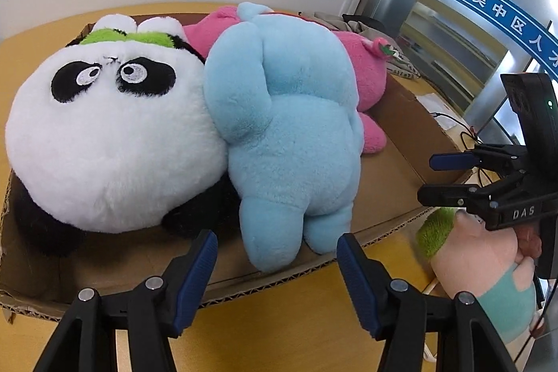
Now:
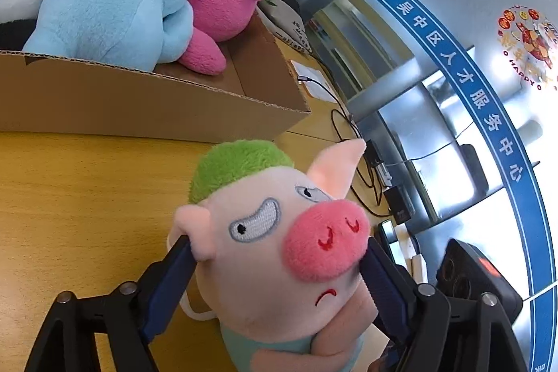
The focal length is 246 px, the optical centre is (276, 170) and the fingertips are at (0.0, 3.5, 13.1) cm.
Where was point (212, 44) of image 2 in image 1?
[371, 122]
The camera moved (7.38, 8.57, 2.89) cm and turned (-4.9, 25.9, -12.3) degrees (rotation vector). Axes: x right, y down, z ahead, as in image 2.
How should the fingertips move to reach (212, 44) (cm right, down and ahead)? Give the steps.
Match in image 1: (371, 122)
Lens distortion: too large to triangulate
Estimated depth ≈ 26.1 cm
Right of the camera ≈ -7.6 cm
Down from the camera ≈ -15.1 cm
From the fingertips = (right, down, depth) - fingertips = (-7.6, -15.1, 26.1) - (0.0, 3.5, 13.1) = (-7.6, -18.6, 13.0) cm
Between the fingers? no
